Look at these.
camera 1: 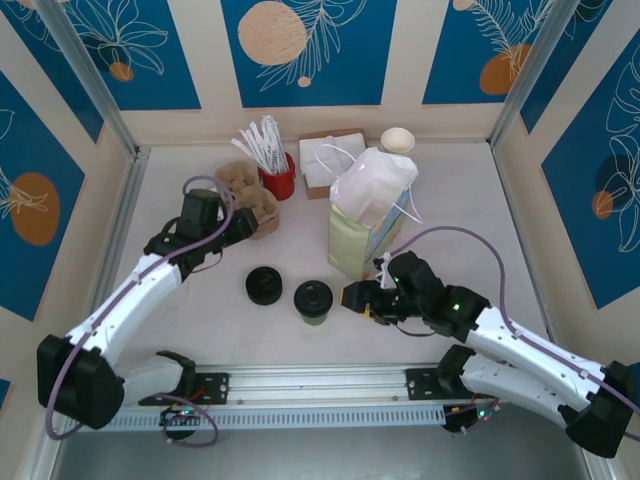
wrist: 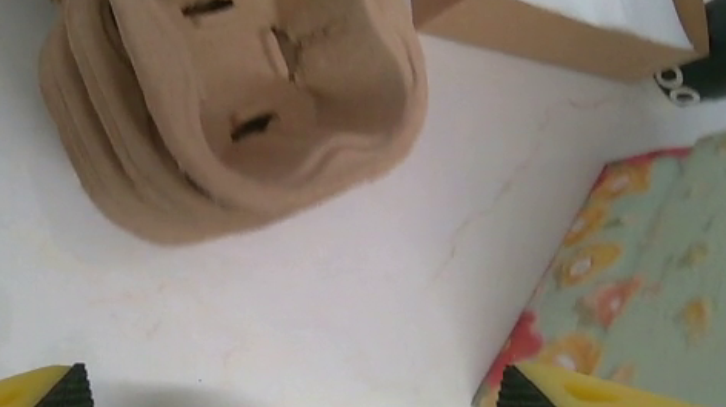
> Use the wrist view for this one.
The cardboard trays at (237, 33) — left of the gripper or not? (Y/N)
Y
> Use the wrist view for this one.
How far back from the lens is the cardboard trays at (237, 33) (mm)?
226 mm
